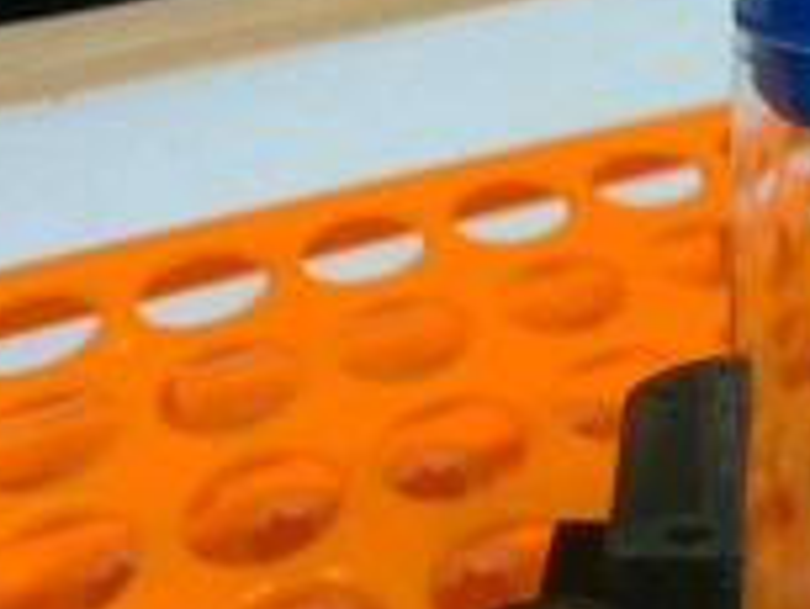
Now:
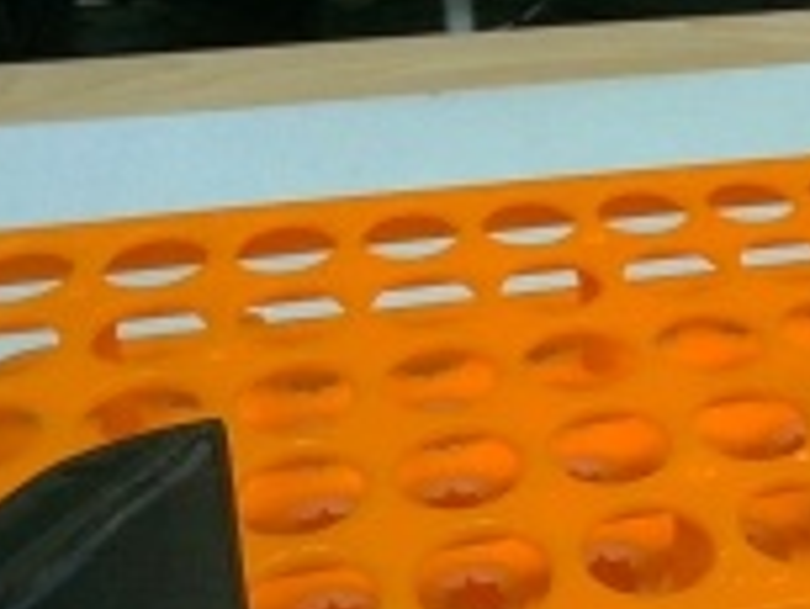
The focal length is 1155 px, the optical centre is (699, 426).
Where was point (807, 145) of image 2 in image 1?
[534, 108]
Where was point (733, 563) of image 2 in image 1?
out of view
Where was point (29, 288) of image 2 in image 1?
out of view
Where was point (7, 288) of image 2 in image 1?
out of view
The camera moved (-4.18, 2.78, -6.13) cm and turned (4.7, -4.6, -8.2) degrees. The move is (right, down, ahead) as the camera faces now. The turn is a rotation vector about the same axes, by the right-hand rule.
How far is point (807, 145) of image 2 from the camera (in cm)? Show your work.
In image 1: (534, 108)
Lens distortion: small
With the camera's turn undone = (534, 108) rotated by (-4.7, 4.6, 8.2) degrees = (669, 196)
Shift in x = 669 − 807 = -138 px
Pixels from centre = 669 − 699 = -30 px
Depth = (focal length × move right − pixels from centre × move ahead) / shift = (1155 × (-4.18) − (-30) × (-6.13)) / (-138) = (-4827.9 − 183.9) / (-138) = -5011.8 / (-138) = 36.3 cm
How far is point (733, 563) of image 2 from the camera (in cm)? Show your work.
In image 1: out of view, so can't triangulate
Estimated depth ≈ 15.6 cm
